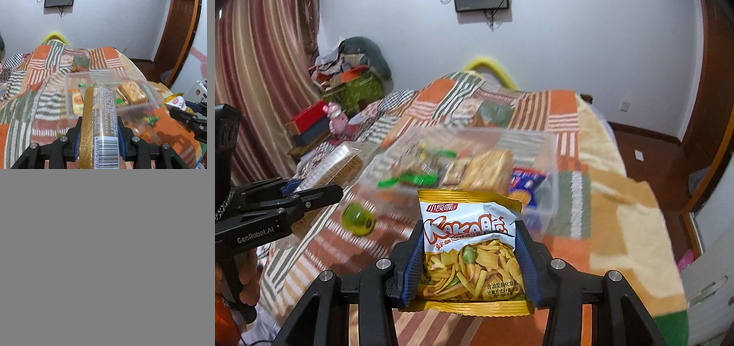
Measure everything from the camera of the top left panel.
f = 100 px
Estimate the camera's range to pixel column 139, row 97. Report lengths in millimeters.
Its depth is about 235 millimeters.
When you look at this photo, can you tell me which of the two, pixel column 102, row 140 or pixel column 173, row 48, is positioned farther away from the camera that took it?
Pixel column 173, row 48 is deeper.
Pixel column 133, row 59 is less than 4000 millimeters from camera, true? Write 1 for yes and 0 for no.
1
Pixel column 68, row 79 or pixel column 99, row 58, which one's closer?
Pixel column 68, row 79 is closer.
